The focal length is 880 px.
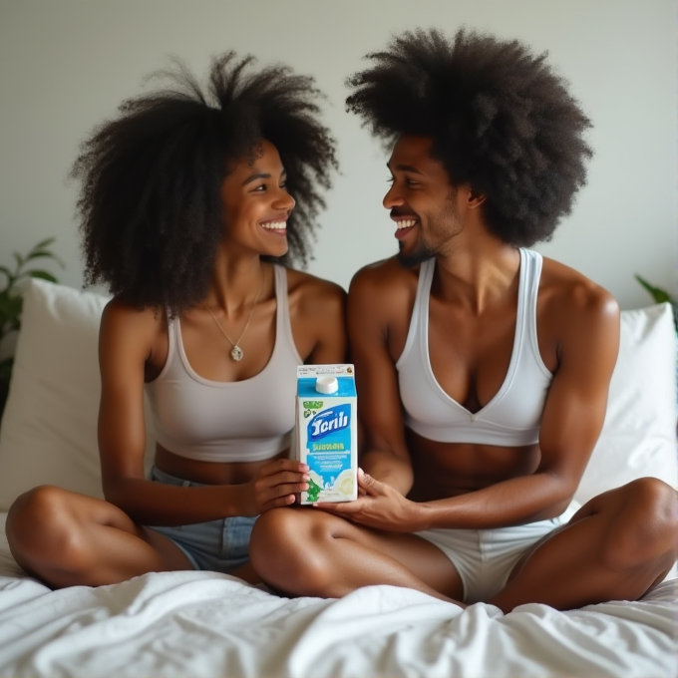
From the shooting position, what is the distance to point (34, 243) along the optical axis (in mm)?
2326

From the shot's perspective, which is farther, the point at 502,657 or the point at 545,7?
the point at 545,7

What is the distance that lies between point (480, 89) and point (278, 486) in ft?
2.57

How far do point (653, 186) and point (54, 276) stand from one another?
157 centimetres

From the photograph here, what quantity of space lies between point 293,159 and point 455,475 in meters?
0.72

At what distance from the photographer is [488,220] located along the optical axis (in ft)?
5.42

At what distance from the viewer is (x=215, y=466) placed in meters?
1.70

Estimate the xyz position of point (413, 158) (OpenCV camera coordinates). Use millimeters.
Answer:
(137, -333, 1623)

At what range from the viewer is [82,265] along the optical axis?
2324 mm

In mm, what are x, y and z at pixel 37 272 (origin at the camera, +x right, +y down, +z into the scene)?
(-769, -169, 2250)

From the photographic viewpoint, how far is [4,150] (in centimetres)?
229

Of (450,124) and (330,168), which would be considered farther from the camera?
(330,168)

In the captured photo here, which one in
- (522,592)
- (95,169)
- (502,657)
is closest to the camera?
(502,657)

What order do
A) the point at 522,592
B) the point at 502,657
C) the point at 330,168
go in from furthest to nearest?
1. the point at 330,168
2. the point at 522,592
3. the point at 502,657

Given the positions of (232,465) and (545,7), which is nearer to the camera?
(232,465)

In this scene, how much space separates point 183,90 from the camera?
2.08 meters

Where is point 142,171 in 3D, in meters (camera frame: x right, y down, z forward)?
(-0.37, -0.31, 1.65)

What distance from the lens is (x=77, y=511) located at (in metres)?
1.44

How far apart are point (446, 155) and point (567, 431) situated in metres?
0.54

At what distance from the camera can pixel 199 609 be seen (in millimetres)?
1273

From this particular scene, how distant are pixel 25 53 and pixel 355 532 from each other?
5.08 ft

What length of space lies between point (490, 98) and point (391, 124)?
0.68 feet

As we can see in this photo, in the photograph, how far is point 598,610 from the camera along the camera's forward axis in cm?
134
